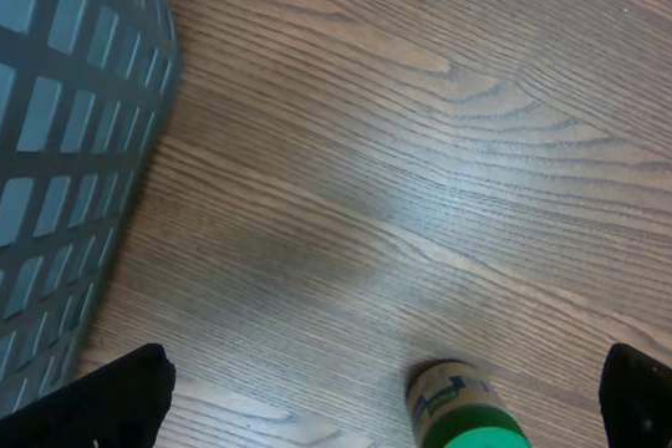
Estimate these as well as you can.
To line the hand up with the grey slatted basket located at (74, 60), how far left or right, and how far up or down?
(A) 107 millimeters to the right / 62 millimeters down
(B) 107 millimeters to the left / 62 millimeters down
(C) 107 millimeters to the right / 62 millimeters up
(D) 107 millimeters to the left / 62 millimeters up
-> D
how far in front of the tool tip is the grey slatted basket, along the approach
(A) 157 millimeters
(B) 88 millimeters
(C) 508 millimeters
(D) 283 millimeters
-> B
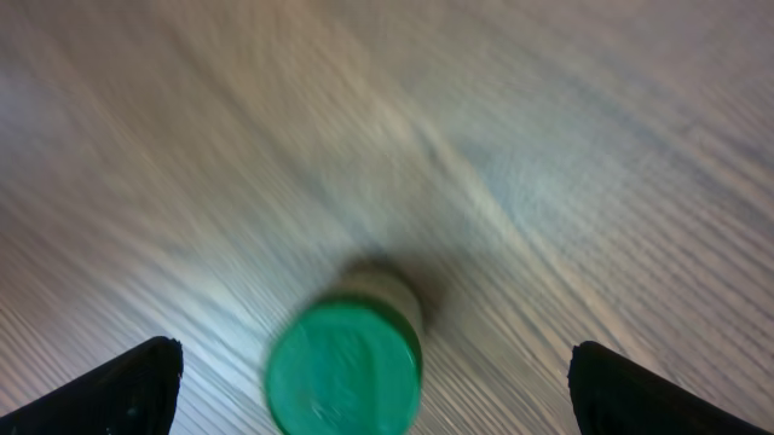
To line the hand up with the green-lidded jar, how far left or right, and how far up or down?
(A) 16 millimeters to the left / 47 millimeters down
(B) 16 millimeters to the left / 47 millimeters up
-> A
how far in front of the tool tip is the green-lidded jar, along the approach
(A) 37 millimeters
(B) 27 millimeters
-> A
